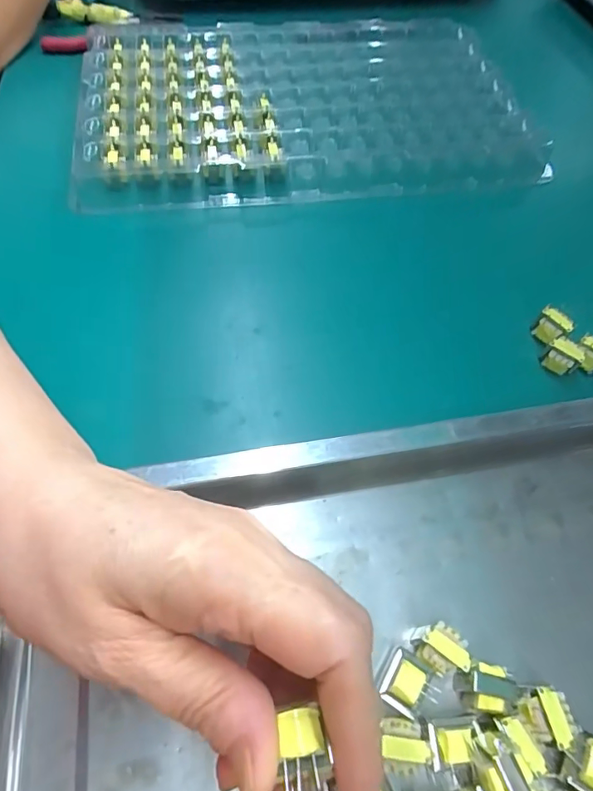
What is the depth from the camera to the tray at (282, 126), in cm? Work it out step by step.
Opposite edges: (71, 156), (548, 144)
Physical span across the view ~ 38.7 cm
Apparent span = sqrt((548 - 71)**2 + (156 - 144)**2) = 477 px
Focal length ~ 470 px
Depth = focal length * physical span / apparent span = 470 * 38.7 / 477 = 38.1 cm
